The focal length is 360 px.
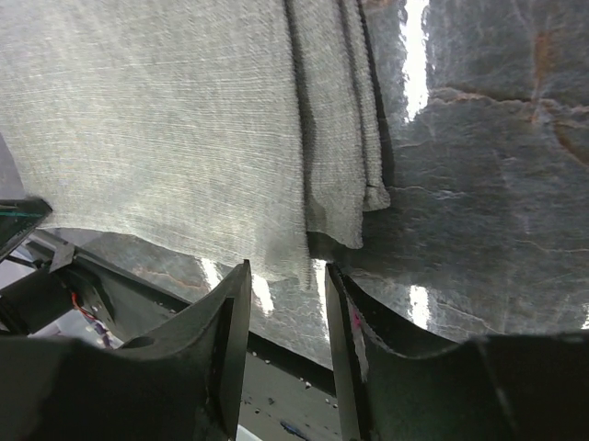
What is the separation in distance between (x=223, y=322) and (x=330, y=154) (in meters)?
0.065

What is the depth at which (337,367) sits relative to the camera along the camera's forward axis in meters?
0.113

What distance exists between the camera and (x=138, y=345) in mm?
70

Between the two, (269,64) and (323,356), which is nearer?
(269,64)

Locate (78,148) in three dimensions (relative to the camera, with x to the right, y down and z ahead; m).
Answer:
(-0.139, -0.048, 0.232)

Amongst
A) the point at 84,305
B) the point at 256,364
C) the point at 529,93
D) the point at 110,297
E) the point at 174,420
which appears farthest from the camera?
the point at 84,305

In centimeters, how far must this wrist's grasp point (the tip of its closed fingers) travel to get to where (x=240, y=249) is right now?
3.4

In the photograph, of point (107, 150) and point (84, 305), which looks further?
point (84, 305)

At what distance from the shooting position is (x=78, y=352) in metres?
0.035

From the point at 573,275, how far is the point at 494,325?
0.031 m

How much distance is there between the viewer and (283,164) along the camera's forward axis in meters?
0.133

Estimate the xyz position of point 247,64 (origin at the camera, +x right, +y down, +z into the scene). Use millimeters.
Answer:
(-16, -54, 124)

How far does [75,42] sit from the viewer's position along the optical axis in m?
0.186

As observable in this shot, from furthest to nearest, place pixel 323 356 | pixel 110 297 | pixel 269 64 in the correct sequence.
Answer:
pixel 110 297 → pixel 323 356 → pixel 269 64

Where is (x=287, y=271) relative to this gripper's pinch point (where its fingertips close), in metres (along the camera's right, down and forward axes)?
(0.000, 0.002, 0.012)

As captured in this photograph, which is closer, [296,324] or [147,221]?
[296,324]

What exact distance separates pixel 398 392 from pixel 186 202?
0.154 metres

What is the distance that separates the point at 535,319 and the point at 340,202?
0.232 feet

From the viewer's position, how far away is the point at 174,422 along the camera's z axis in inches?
2.34

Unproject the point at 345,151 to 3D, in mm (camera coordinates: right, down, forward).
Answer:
(17, -23, 117)

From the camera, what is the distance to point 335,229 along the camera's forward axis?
0.136 metres

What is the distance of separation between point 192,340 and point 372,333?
3.9 centimetres

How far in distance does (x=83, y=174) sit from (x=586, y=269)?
0.879 ft

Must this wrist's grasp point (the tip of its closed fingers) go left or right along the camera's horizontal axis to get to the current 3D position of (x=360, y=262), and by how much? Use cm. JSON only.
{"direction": "right", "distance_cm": 2.8}

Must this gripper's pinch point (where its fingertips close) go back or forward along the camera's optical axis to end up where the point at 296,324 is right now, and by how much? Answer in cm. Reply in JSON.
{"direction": "forward", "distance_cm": 4.2}

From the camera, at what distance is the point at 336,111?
0.114 m

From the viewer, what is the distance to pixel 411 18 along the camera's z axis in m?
0.089
